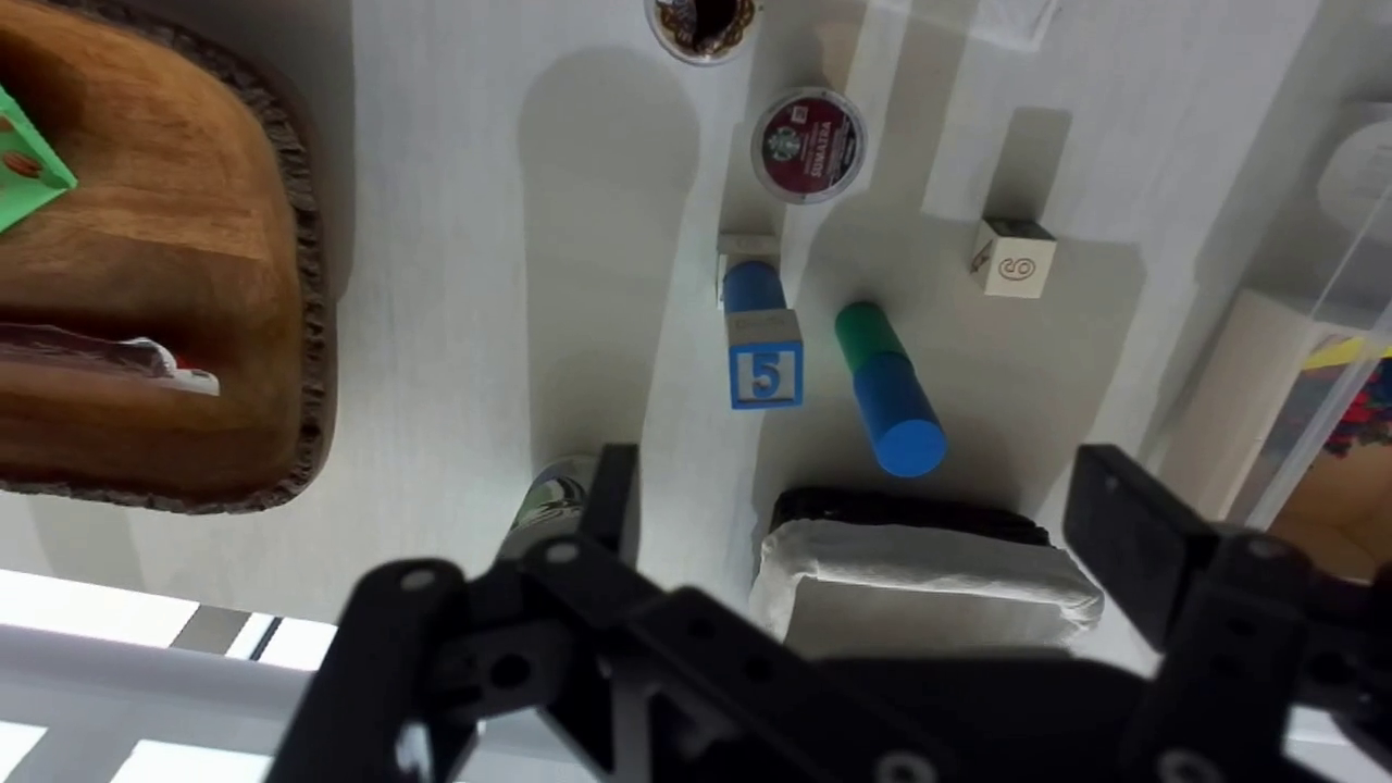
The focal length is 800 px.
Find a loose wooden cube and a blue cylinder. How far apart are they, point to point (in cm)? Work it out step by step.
Loose wooden cube: at (1015, 261), depth ≈ 38.4 cm
Blue cylinder: at (753, 286), depth ≈ 35.8 cm
Difference in the image plane ≈ 12.9 cm
Depth difference = 38.4 - 35.8 = 2.6 cm
Straight-line distance = √(difference in the image plane² + depth difference²) = √(12.9² + 2.6²) = 13.2 cm
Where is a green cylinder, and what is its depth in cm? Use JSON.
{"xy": [868, 332], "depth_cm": 39.7}
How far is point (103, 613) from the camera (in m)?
0.536
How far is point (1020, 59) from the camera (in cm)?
36.6
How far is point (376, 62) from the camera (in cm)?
36.5
